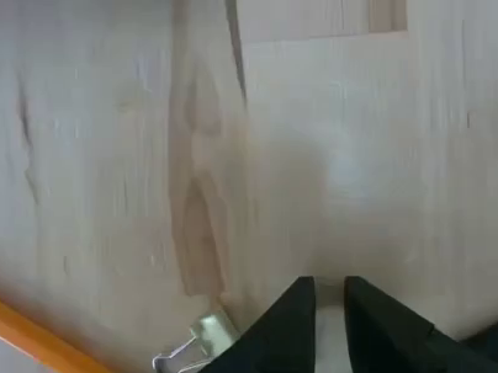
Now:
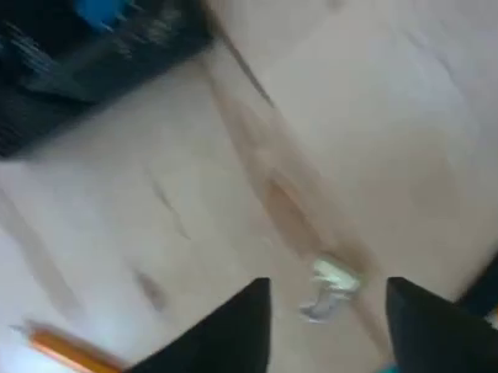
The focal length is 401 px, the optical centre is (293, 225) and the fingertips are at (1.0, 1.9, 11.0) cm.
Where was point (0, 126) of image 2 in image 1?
out of view
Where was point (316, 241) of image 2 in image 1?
[217, 282]
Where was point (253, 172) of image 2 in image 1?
[177, 164]
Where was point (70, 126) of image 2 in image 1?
out of view
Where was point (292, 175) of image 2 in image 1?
[226, 191]
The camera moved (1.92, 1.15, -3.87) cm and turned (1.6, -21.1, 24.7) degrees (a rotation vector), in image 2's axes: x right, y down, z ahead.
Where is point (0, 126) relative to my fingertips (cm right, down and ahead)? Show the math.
Match in image 1: out of view, so can't triangulate
Depth: about 16.6 cm
Right of the camera: about -12.3 cm
Down from the camera: about -4.2 cm
Offset = (right, down, depth) - fingertips = (-12.3, -4.2, 16.6) - (1.0, 1.9, 11.0) = (-13.3, -6.1, 5.6) cm
Would closing now pinch that exact spot? no
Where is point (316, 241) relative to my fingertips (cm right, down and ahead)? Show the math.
Match in image 1: (217, 282)
Lens distortion: small
With the camera's turn undone = (217, 282) rotated by (-1.6, 21.1, -24.7) degrees = (396, 289)
Disparity in x = 396 - 316 = 80 px
Pixels from centre = 396 - 293 = 103 px
Depth = (focal length * move right - pixels from centre * move ahead) / disparity = (401 * 1.92 - 103 * (-3.87)) / 80 = (769.92 - (-398.61)) / 80 = 1168.53 / 80 = 14.6 cm
Right of the camera = (x - centre x) * depth / focal length = (316 - 293) * 14.6 / 401 = 0.8 cm
Down from the camera = (y - centre y) * depth / focal length = (241 - 225) * 14.6 / 401 = 0.6 cm
Offset = (right, down, depth) - fingertips = (0.8, 0.6, 14.6) - (1.0, 1.9, 11.0) = (-0.2, -1.3, 3.6) cm
Would closing now pinch that exact spot? no
